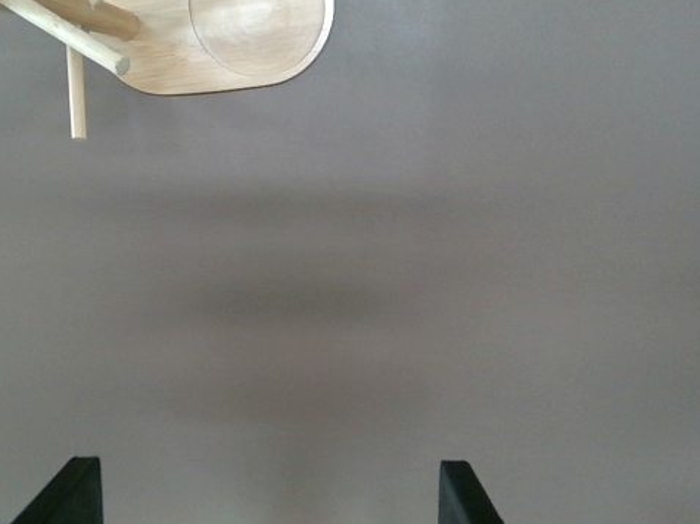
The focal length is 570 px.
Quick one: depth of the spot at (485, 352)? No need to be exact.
25 inches

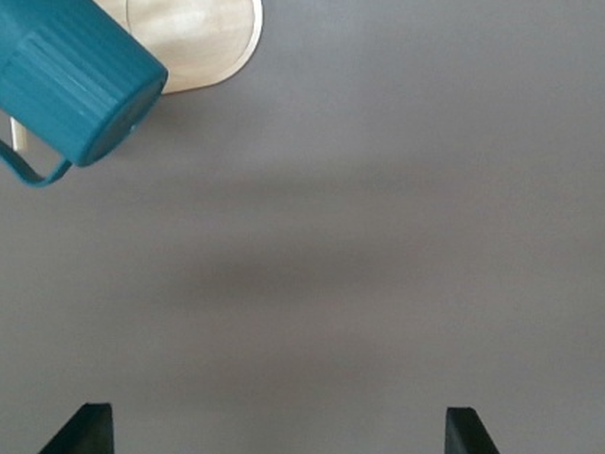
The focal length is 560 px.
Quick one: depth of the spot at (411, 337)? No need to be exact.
25 inches

